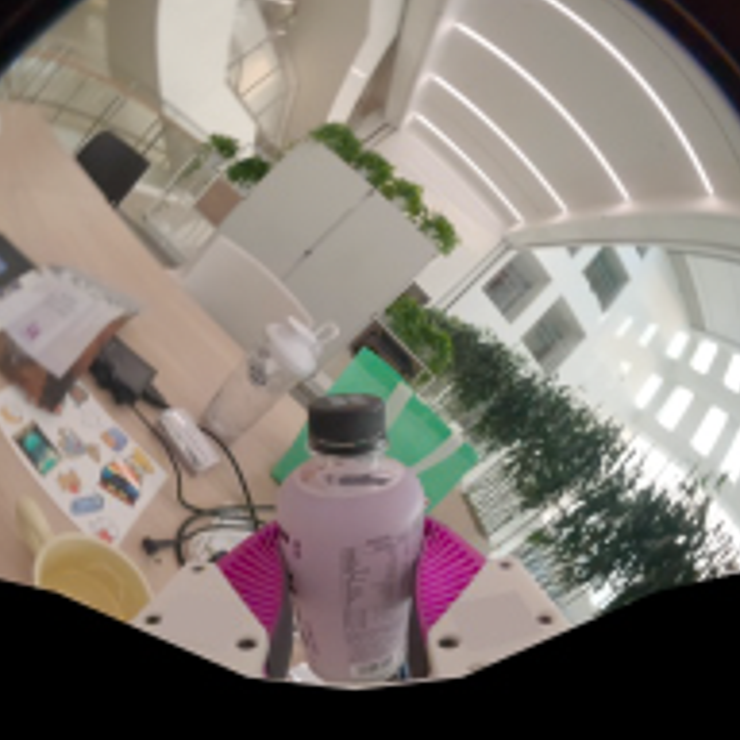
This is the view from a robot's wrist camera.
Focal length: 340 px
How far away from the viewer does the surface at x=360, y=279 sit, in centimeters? 272.6
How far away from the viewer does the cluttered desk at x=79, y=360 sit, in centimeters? 28.1
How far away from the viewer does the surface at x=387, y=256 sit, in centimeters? 269.0
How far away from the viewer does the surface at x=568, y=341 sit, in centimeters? 620.3
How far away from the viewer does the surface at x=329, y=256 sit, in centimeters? 265.7
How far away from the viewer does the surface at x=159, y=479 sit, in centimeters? 31.9
